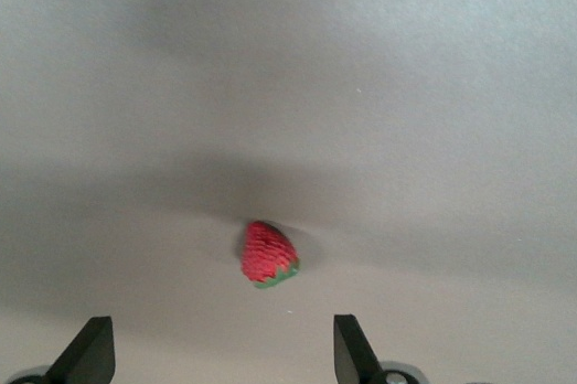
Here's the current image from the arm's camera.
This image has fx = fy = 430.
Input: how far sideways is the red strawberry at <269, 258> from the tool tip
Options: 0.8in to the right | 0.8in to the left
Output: 0.8in to the right
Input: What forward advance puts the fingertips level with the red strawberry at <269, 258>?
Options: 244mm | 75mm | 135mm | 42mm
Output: 75mm
